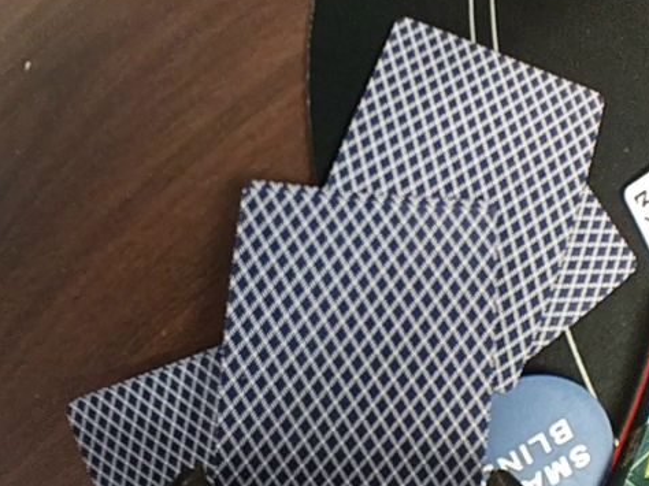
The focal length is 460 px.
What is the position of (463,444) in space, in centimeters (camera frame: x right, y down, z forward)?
(3.3, 4.7, 9.8)

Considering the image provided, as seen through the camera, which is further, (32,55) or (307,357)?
(32,55)

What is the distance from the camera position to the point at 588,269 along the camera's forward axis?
106 mm

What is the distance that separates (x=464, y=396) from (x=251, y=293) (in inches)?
2.25

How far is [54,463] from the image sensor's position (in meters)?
0.122

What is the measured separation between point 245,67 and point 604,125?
10.3 cm

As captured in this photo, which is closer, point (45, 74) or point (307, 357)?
point (307, 357)

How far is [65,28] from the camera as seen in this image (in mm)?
138

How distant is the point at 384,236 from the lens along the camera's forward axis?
0.368 ft

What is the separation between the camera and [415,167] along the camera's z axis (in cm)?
11.3

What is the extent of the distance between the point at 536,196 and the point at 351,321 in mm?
57

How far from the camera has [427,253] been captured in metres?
0.110

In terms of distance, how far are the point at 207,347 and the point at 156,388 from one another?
18mm

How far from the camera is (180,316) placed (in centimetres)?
12.1

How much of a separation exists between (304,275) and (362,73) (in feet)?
0.187

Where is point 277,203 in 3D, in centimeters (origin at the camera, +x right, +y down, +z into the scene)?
(-1.2, -1.0, 11.6)

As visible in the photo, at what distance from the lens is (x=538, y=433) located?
0.101 meters

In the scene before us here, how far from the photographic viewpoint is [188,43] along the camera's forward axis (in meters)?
0.130

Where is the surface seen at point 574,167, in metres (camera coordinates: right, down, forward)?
(0.065, -0.020, 0.108)

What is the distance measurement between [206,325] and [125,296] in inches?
1.05

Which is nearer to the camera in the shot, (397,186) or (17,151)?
(397,186)
